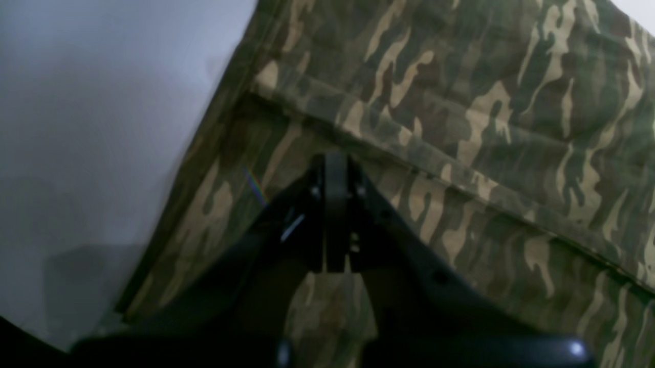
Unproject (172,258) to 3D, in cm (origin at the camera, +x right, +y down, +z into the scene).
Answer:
(-8.5, 3.8, 14.6)

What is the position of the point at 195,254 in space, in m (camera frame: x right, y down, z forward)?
(-0.073, 0.036, 0.147)

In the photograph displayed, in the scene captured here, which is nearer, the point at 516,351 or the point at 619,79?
the point at 516,351

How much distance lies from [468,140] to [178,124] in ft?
0.592

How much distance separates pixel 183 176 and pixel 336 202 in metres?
0.104

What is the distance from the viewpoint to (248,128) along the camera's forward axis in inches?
6.27

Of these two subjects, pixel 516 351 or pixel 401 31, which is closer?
pixel 516 351

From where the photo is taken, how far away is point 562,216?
0.632 ft

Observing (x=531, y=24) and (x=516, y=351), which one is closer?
(x=516, y=351)

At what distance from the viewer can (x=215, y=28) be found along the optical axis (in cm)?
16.4

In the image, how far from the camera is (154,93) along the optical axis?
156 millimetres

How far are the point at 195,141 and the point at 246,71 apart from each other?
51 mm

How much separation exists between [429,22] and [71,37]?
8.48 inches

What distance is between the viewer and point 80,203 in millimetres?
146

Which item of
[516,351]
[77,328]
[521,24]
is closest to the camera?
[516,351]

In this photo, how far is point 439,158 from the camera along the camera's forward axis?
17.4 cm

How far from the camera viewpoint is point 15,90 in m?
0.146

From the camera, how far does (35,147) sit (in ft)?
0.475

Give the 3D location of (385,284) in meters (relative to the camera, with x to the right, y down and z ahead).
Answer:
(0.015, 0.028, 0.079)

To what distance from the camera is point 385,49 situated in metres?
0.180

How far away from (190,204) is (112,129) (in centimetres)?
6.0

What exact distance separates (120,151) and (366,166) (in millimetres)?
138

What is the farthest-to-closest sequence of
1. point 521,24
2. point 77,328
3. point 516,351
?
point 521,24 → point 77,328 → point 516,351
